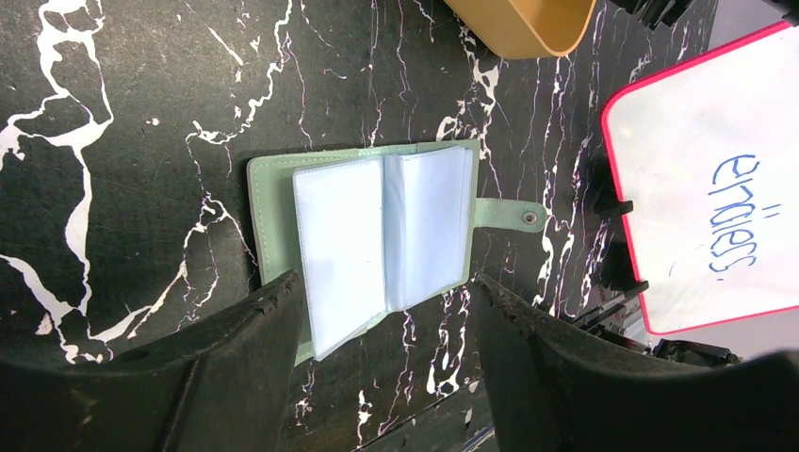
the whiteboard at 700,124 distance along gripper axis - 8in
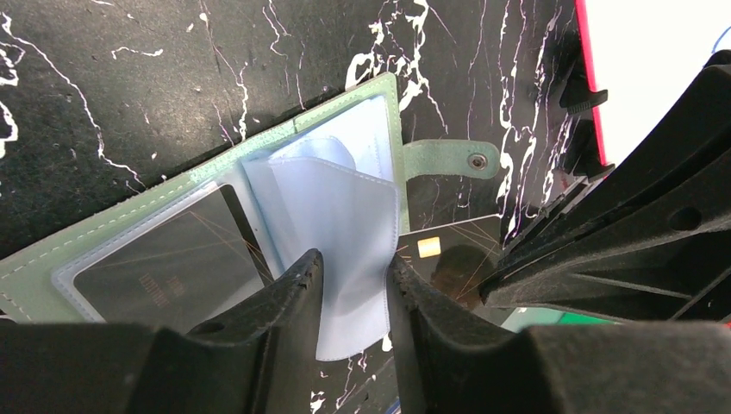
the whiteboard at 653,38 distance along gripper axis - 7in
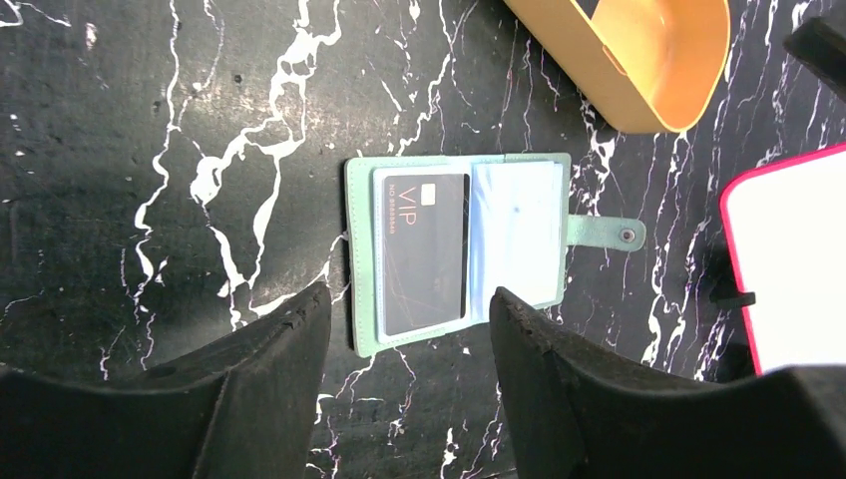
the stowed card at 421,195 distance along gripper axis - 3in
